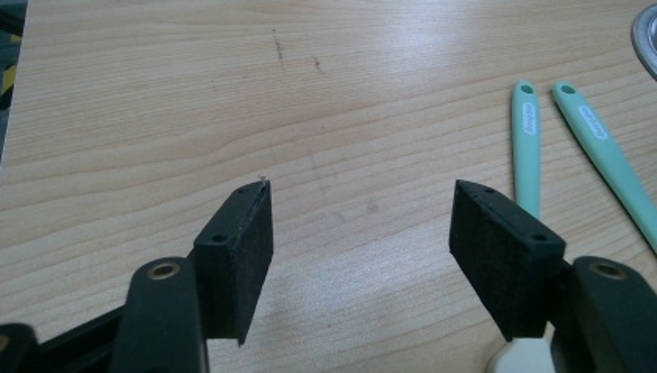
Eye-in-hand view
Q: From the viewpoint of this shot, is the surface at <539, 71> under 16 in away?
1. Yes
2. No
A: 1.
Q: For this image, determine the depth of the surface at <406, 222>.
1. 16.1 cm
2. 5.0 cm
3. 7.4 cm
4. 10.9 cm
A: 1.
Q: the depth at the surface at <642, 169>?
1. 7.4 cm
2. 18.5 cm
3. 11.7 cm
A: 2.
